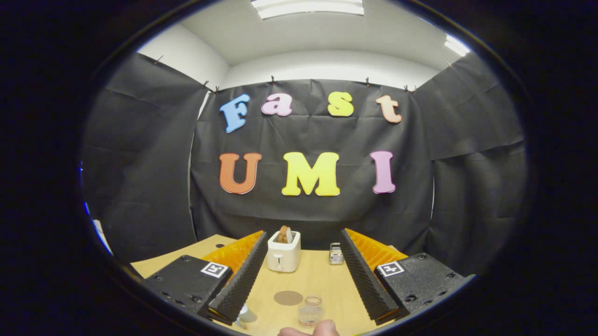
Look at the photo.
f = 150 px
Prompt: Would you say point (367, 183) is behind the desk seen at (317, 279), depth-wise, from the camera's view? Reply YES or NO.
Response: YES

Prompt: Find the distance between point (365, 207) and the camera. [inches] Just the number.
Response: 31.5

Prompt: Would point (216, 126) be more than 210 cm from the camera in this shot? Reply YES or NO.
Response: NO

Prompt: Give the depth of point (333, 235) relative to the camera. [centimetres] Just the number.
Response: 79.7

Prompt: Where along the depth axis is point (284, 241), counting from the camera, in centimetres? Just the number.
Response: 57.6

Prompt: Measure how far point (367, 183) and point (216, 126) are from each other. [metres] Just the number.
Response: 1.243

